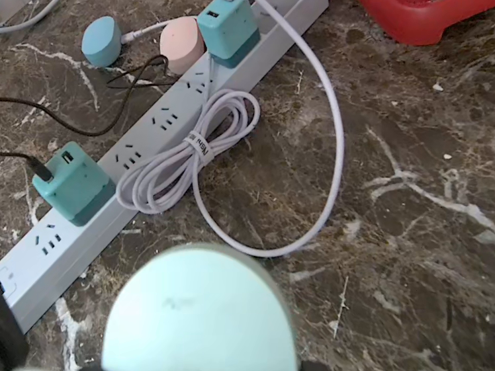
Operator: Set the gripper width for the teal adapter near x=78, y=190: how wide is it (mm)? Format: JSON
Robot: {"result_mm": 49}
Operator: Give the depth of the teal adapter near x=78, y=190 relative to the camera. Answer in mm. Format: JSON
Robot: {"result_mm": 316}
